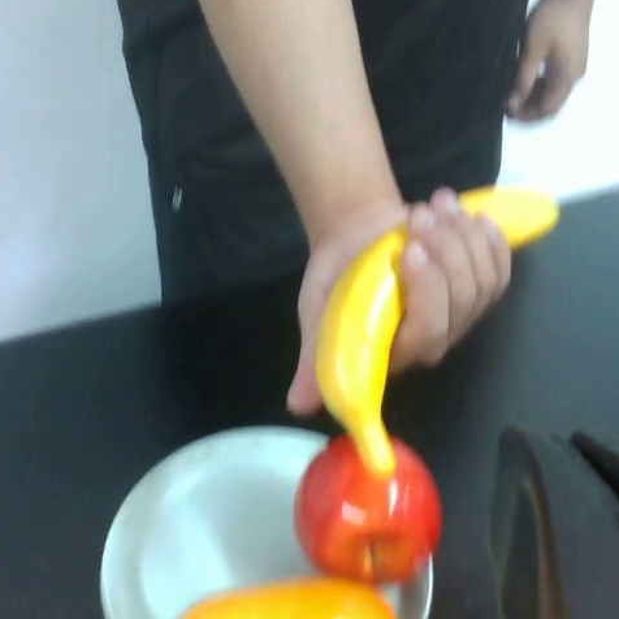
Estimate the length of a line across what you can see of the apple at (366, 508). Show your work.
Physical size ≈ 7.9 cm
Opposite edges: (296, 505), (441, 513)
Size in the image = √((441 - 296)² + (513 - 505)²) = 145 px
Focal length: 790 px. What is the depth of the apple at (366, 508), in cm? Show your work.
Depth = focal length × physical size / size in the image = 790 × 7.9 / 145 = 43.0 cm
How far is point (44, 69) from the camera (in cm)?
79.8
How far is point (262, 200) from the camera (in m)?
0.697
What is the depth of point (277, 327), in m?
0.643
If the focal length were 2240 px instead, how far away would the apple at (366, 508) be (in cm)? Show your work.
Depth = focal length × physical size / size in the image = 2240 × 7.9 / 145 = 122.0 cm
